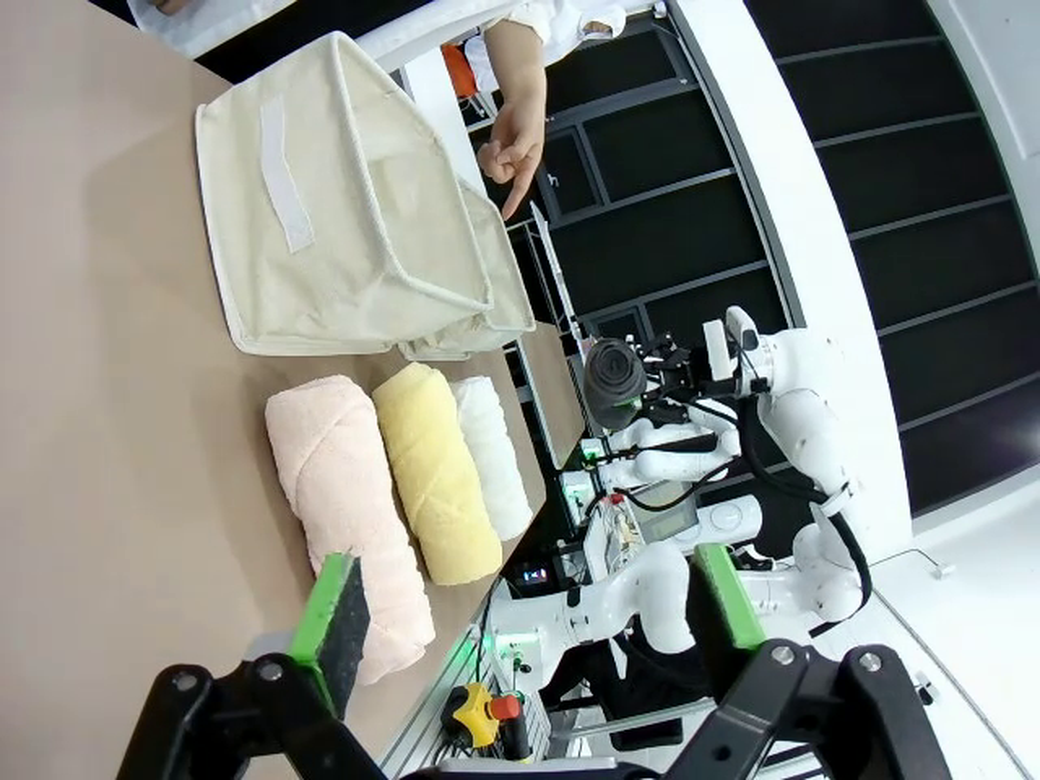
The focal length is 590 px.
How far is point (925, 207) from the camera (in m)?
3.402
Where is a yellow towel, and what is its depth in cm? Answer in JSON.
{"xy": [431, 462], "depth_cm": 56.1}
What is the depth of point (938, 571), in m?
3.039
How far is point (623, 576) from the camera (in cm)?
107.2
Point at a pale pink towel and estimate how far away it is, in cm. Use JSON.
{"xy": [322, 429], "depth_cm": 37.4}
